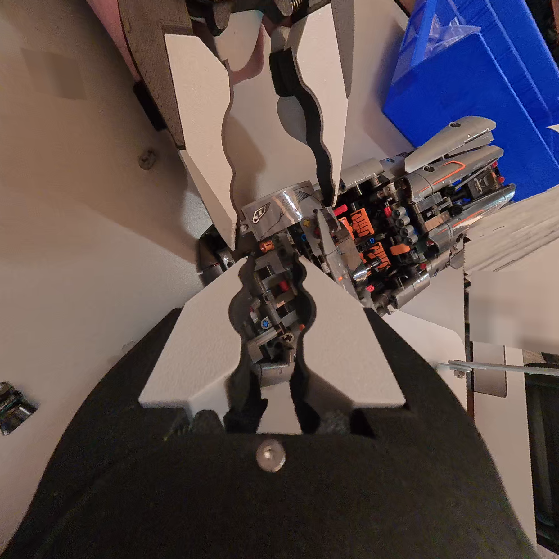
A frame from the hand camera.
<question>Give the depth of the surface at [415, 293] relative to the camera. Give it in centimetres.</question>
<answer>21.7 cm</answer>
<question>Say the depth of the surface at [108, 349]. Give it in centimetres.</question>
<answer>14.0 cm</answer>
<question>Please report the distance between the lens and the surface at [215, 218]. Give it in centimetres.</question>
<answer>14.6 cm</answer>
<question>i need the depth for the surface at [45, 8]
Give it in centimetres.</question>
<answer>15.0 cm</answer>
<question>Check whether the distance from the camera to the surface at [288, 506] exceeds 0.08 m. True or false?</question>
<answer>false</answer>
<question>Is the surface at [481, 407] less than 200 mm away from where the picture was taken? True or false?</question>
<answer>false</answer>
